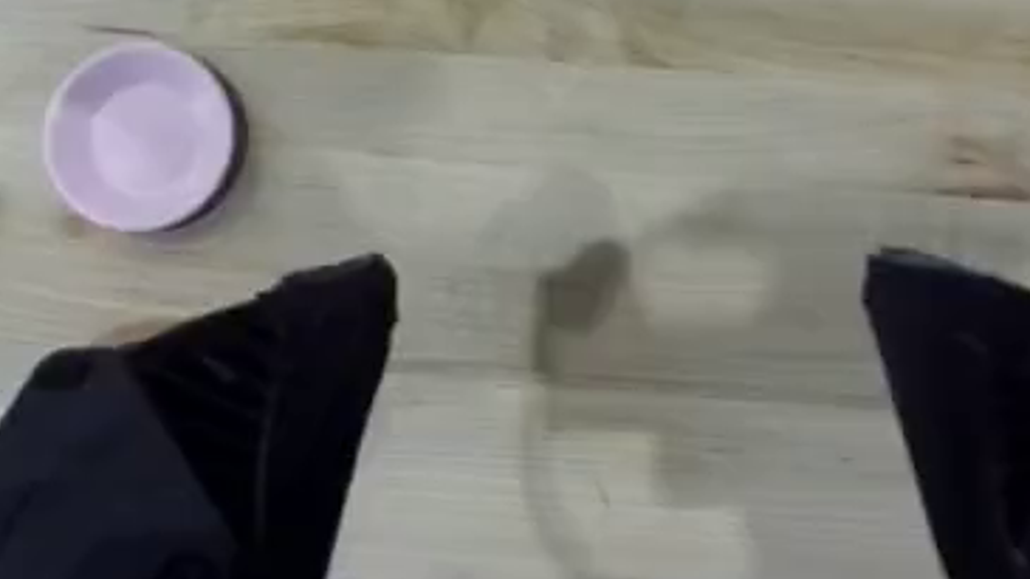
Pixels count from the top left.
(1) Does the pink plate fit in 0.12 metres of space side to side?
Solution: Yes.
